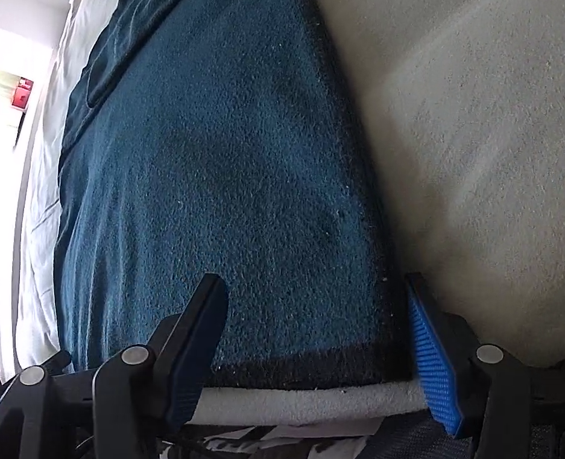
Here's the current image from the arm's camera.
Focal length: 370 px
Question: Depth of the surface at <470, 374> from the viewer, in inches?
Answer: ~2.7 in.

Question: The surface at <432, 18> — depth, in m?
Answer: ~0.144 m.

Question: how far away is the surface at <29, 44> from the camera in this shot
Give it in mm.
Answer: ~2010 mm.

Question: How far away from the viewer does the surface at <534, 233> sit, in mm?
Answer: ~102 mm.

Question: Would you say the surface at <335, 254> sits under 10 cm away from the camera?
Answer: No.

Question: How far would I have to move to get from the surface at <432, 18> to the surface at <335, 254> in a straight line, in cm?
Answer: ~12.0 cm.

